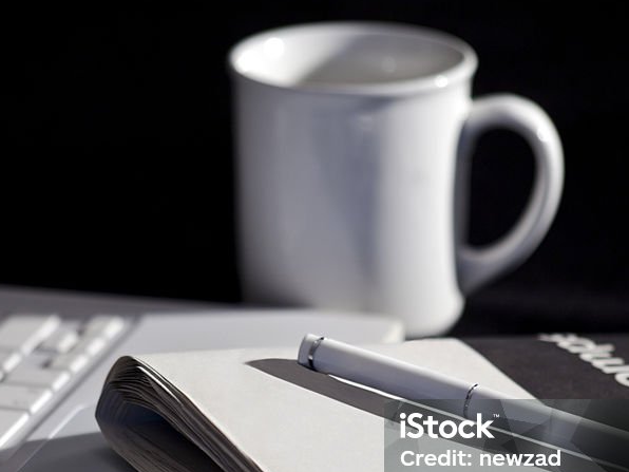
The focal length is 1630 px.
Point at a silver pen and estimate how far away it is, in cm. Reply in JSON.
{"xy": [511, 412], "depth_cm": 46.6}
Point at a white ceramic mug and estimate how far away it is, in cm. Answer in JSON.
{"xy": [373, 172], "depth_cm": 55.9}
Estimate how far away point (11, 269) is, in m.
0.680
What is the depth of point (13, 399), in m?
0.511
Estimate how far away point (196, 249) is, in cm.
68.6
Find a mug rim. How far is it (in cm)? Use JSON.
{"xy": [363, 88], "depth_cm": 54.9}
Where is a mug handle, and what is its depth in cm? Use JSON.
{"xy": [540, 194], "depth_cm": 58.4}
